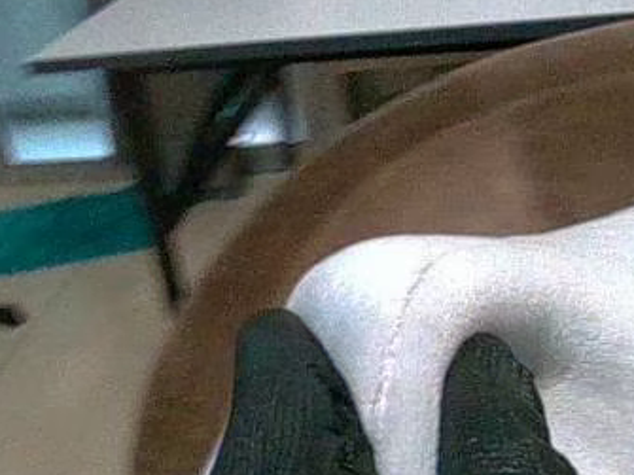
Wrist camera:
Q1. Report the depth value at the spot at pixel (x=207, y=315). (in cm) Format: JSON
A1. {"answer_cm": 49.9}

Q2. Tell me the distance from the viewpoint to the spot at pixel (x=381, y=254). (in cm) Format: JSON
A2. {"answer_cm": 8.6}

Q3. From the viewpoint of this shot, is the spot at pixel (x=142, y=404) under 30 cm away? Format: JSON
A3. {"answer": false}

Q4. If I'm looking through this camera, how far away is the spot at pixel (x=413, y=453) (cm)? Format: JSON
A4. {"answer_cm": 7.1}

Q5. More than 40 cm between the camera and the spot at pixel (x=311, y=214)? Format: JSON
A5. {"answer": true}

